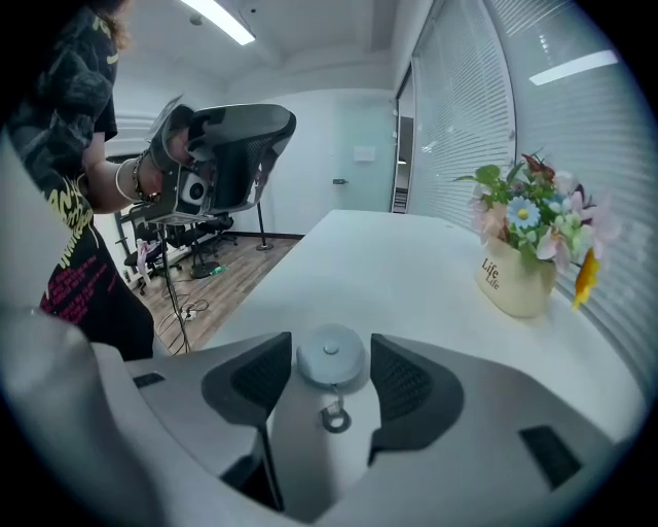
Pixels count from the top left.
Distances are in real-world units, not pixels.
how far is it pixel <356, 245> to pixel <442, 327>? 23.1 centimetres
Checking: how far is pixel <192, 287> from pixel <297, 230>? 173.3 centimetres
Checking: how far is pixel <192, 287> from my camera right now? 141.5 centimetres
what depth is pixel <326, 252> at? 29.5 centimetres
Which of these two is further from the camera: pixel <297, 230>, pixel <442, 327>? Pixel <297, 230>
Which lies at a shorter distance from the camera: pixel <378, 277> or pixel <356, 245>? Pixel <378, 277>
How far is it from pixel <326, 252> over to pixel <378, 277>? 11.7 centimetres
